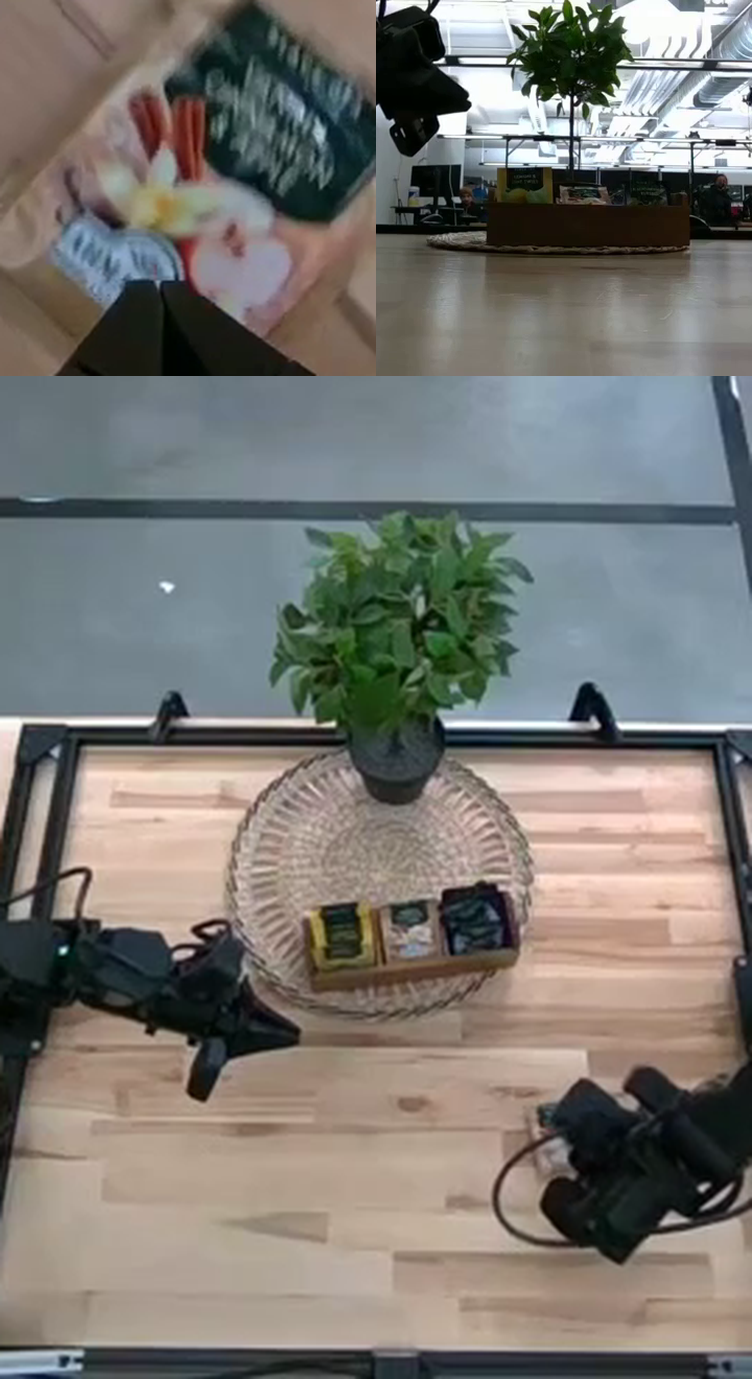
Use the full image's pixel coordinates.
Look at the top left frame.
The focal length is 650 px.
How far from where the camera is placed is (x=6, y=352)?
12.9 cm

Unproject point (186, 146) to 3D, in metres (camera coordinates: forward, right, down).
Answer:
(0.129, -0.001, -0.008)

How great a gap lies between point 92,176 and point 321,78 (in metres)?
0.05

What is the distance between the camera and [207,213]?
5.08 inches

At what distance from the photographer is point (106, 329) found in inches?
3.26

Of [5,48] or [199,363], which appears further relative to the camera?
[5,48]

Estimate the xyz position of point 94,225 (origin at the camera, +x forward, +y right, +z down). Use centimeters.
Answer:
(12.8, -1.9, 0.8)

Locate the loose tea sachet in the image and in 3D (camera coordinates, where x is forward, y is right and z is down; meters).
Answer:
(223, 162), at (0.129, 0.007, -0.005)

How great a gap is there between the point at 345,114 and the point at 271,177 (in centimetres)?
1.9

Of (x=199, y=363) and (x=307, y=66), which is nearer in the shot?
(x=199, y=363)

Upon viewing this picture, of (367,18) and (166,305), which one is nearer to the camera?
(166,305)

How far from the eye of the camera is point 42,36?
0.430 ft

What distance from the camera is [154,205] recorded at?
0.422 feet

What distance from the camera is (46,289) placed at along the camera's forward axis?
0.423 ft

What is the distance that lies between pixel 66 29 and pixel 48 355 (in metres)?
0.07

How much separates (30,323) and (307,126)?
6.8 centimetres

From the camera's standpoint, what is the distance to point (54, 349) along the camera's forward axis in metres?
0.13

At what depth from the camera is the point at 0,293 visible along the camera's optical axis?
12.9 centimetres
